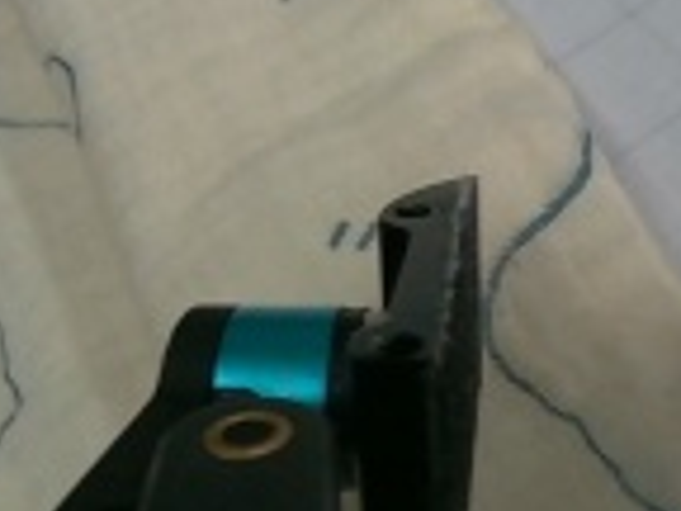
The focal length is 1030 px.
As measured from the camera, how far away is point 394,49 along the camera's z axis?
160 mm

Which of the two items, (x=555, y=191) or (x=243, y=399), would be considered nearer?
(x=243, y=399)

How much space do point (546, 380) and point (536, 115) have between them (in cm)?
4.5

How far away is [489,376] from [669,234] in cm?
3.4

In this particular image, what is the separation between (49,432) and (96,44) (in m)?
0.07

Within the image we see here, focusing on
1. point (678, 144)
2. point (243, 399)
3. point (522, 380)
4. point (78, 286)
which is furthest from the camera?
point (78, 286)

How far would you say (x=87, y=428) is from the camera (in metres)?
0.15

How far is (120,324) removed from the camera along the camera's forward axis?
6.05 inches

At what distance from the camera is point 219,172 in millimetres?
155

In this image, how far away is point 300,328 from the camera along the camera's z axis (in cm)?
8.2

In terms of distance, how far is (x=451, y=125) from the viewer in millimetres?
144

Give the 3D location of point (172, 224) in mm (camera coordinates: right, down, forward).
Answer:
(-23, -4, 150)

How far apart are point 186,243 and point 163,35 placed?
0.04m

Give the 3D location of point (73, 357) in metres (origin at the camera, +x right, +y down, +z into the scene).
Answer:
(-0.038, 0.015, 0.156)

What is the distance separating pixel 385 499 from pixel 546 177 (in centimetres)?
6.6

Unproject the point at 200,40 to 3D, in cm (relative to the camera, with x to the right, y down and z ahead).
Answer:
(-2.2, -3.5, 17.3)

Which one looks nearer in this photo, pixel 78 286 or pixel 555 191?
pixel 555 191

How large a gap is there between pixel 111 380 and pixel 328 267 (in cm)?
3.7

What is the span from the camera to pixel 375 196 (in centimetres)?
14.2

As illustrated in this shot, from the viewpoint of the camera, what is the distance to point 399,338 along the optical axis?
75 millimetres

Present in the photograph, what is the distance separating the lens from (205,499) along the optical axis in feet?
0.21

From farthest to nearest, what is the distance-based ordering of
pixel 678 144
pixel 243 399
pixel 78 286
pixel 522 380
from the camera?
1. pixel 78 286
2. pixel 678 144
3. pixel 522 380
4. pixel 243 399
